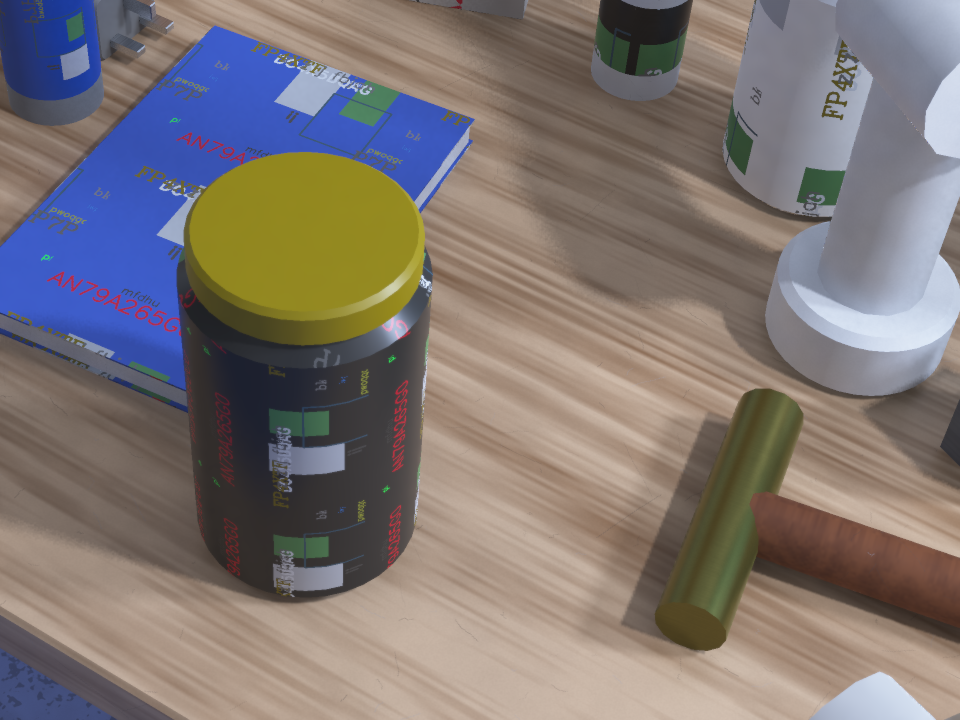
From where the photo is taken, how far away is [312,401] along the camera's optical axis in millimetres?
556

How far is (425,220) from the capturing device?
2.561 ft

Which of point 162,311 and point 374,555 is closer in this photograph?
point 374,555

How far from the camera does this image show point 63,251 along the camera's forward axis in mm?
734

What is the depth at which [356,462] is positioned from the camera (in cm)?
58.6

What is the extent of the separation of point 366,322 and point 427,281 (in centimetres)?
3.6

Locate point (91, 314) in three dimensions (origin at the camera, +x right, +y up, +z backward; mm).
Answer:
(-157, 18, -711)

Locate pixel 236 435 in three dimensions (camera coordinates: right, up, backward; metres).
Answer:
(-0.080, -0.025, -0.577)

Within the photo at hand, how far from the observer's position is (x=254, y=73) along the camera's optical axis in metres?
0.82

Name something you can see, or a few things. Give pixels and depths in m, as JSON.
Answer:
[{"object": "jar", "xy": [305, 369], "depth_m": 0.545}]

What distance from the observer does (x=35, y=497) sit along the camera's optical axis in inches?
26.23

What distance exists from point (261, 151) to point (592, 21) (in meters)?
0.20

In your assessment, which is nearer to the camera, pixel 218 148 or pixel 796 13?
pixel 796 13

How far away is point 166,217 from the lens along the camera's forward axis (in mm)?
751

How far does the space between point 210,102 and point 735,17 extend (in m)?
0.27

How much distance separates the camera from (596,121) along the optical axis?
32.80 inches

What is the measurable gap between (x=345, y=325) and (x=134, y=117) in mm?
295
